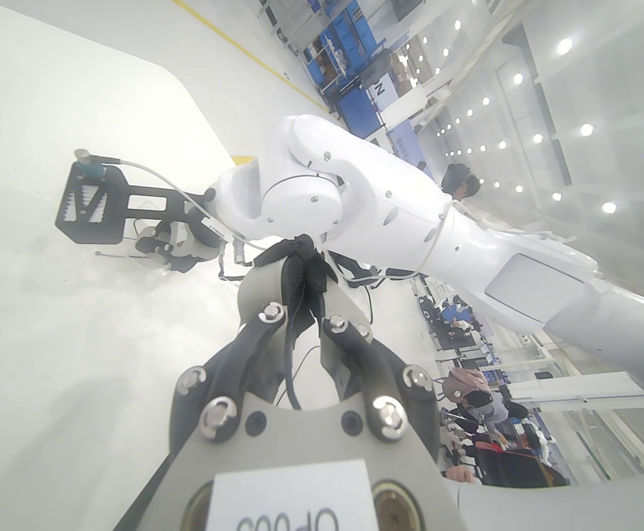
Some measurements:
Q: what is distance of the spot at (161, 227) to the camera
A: 29.5 cm.
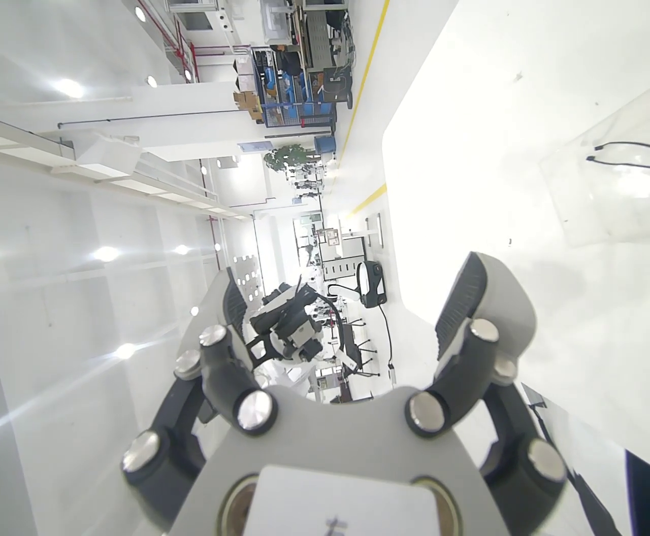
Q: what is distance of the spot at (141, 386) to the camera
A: 408.2 cm.
